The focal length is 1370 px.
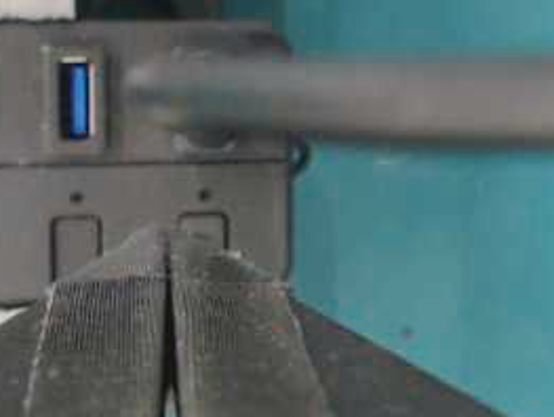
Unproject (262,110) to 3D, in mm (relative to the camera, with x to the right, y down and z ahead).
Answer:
(-1, -4, 57)

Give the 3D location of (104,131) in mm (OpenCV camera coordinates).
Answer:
(-27, -12, 215)

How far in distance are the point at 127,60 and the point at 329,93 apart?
0.165 meters

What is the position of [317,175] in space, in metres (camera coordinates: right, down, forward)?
(0.008, -0.007, 0.280)

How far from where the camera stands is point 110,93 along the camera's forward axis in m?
0.216

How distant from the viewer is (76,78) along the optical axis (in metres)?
0.215

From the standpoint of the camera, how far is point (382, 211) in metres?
0.283

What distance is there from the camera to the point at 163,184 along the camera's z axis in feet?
0.718

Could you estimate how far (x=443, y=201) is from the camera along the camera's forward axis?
0.938 ft

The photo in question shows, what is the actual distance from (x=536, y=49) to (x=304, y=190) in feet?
0.184

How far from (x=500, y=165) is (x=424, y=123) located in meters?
0.241

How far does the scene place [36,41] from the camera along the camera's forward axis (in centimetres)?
21.3

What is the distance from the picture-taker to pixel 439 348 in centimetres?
28.9

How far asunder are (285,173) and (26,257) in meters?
0.044

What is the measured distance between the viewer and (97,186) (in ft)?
0.710

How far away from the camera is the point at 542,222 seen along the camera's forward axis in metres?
0.290

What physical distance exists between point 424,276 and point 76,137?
0.098m
